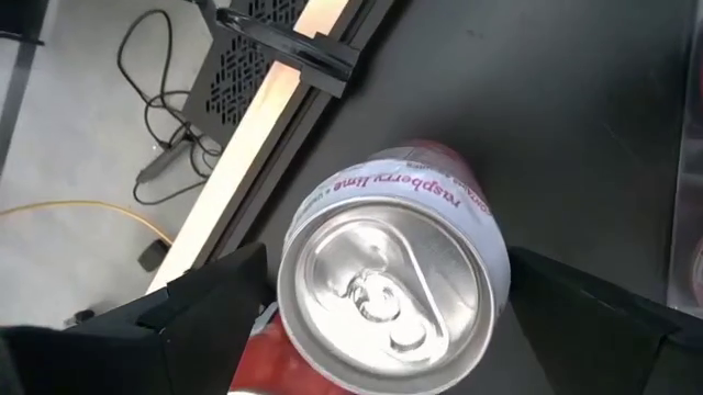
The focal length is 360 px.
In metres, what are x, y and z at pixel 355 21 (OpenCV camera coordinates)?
(0.000, -0.086, 0.170)

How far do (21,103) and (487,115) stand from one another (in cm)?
175.7

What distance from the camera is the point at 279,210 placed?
0.21 meters

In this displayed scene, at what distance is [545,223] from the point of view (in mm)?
184

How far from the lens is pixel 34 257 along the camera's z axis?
4.883 feet

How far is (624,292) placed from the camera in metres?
0.07

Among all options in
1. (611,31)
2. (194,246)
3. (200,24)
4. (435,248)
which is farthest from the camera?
(200,24)

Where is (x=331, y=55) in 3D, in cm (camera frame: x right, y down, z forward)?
(-1.1, -6.8, 16.5)

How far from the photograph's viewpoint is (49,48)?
4.013 ft

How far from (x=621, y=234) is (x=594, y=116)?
0.06 m

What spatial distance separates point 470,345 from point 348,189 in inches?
1.84

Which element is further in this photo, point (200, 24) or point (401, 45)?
point (200, 24)

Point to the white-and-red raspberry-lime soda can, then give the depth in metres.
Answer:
(387, 279), 0.083 metres

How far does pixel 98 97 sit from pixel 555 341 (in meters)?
1.53

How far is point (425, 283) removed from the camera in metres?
0.08

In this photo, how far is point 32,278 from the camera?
4.995ft

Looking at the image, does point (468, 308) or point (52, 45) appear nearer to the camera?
point (468, 308)

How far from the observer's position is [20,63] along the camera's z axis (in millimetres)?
1268
